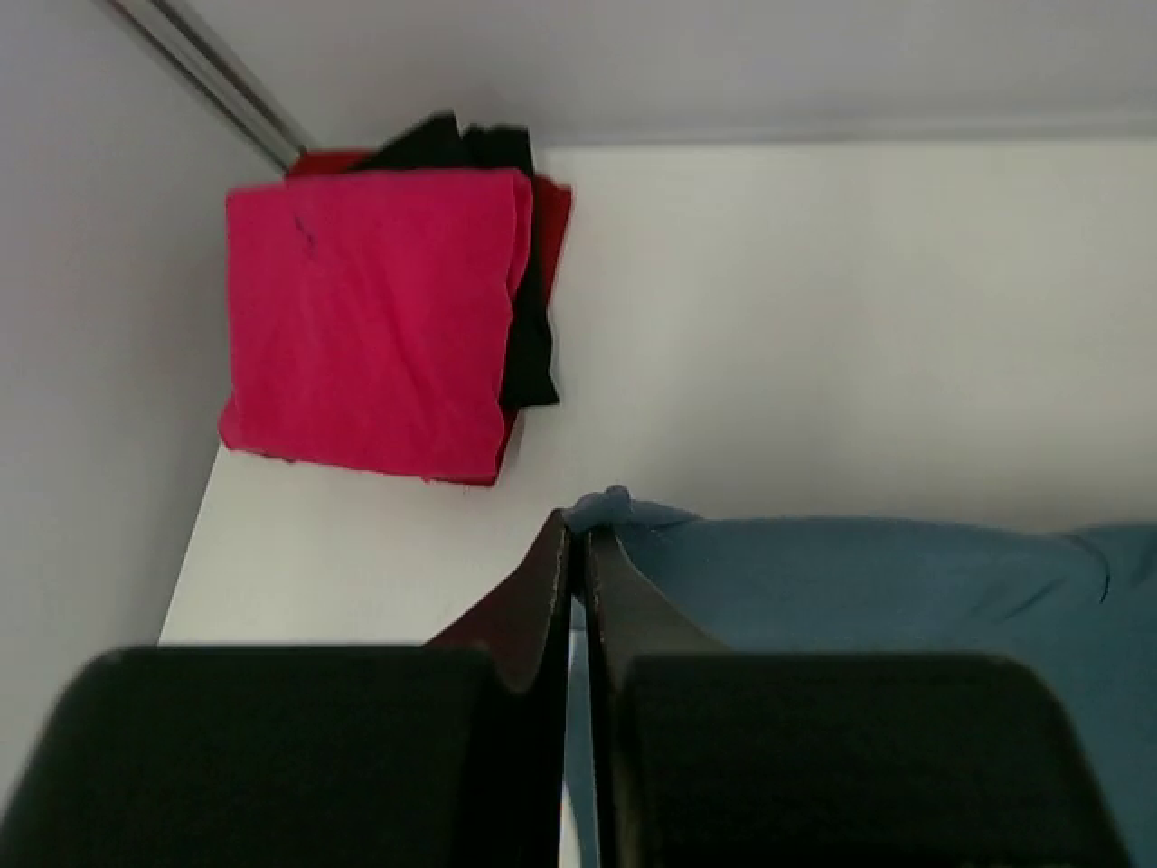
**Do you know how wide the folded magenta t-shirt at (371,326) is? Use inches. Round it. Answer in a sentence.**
For the folded magenta t-shirt at (371,326), the width is 7 inches.

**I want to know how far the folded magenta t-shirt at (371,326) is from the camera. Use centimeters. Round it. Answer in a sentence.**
The camera is separated from the folded magenta t-shirt at (371,326) by 40 centimeters.

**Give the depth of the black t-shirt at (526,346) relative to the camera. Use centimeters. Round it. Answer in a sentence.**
Along the camera's viewing axis, the black t-shirt at (526,346) is 42 centimeters out.

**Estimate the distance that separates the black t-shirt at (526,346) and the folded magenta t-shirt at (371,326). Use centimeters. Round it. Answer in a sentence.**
The folded magenta t-shirt at (371,326) lies at a distance from the black t-shirt at (526,346) of about 9 centimeters.

